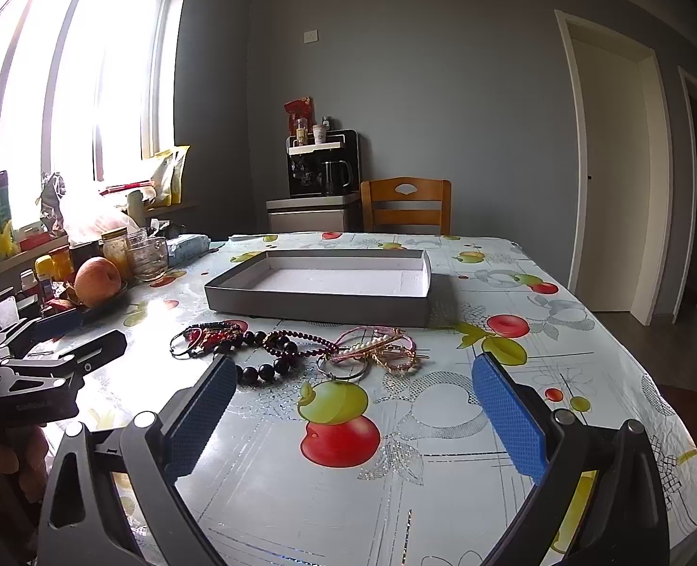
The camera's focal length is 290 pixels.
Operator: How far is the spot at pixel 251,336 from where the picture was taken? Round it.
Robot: Somewhere near 30 centimeters.
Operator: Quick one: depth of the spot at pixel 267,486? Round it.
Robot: Close to 14 centimeters.
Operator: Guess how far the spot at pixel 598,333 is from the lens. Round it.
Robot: About 25 centimeters.
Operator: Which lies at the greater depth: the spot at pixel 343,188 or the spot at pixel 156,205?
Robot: That would be the spot at pixel 343,188.
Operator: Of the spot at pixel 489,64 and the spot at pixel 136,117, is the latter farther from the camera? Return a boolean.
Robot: False
